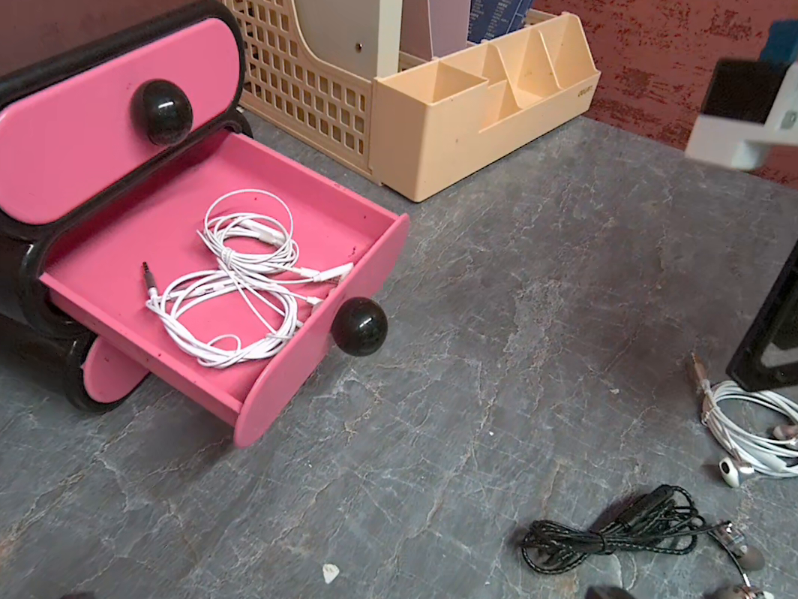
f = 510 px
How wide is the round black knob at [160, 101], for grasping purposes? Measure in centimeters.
About 2.9 centimeters.
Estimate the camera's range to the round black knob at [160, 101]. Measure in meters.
0.252 meters, roughly.
